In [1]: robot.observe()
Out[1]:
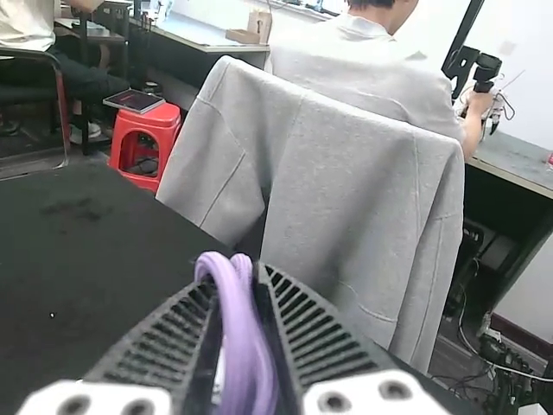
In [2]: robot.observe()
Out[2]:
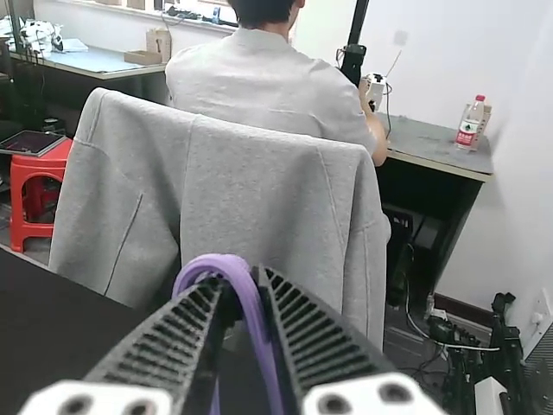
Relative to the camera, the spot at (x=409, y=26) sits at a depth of 152.1 cm.
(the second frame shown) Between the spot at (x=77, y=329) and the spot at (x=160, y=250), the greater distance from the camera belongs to the spot at (x=160, y=250).
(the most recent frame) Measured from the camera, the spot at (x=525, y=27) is 137.6 cm away.
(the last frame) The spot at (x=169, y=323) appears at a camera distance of 11.0 cm.
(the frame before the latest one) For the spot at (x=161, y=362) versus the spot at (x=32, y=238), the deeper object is the spot at (x=32, y=238).
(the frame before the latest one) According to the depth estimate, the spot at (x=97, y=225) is 57.8 cm from the camera.
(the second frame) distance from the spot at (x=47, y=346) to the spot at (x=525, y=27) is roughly 167.7 cm
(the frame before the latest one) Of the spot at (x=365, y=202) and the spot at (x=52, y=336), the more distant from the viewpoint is the spot at (x=365, y=202).
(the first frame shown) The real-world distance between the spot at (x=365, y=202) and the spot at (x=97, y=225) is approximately 40.1 cm.
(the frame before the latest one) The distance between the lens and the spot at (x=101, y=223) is 58.1 cm.
